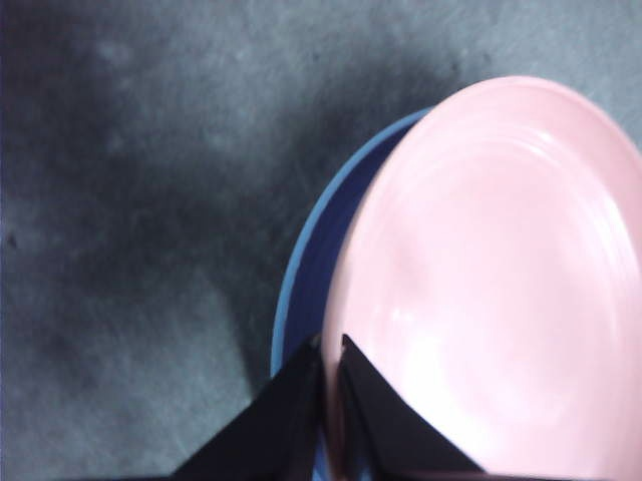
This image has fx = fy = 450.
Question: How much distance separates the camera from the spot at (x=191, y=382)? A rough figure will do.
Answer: It's about 0.16 m away.

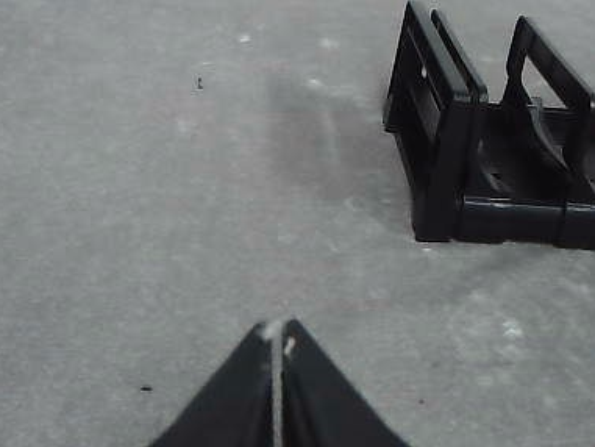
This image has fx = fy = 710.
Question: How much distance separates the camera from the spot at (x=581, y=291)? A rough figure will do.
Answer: It's about 0.33 m away.

